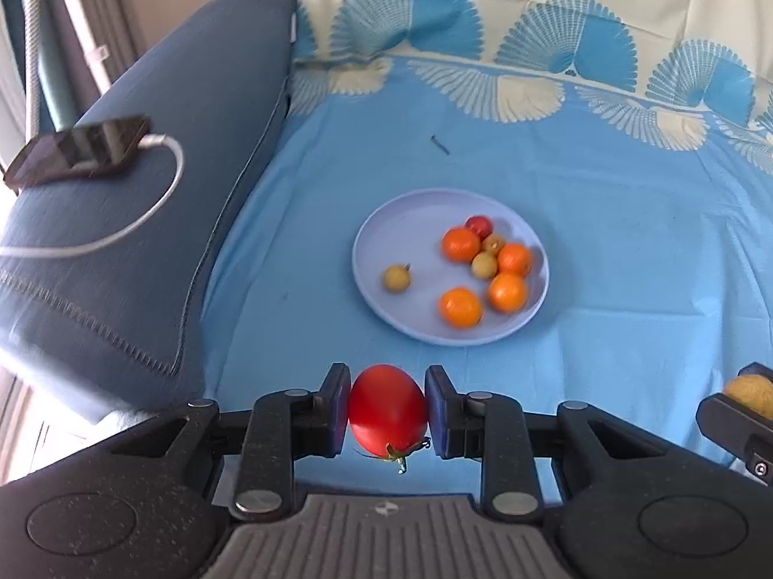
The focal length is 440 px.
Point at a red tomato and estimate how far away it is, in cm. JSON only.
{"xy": [388, 410], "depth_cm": 12.4}
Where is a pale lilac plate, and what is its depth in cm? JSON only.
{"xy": [385, 242], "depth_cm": 45.2}
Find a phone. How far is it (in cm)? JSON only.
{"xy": [80, 150], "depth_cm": 30.7}
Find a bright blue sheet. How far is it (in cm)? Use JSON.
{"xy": [666, 259], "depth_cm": 45.3}
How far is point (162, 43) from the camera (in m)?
0.476
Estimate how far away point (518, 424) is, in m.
0.087
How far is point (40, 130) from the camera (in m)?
0.604
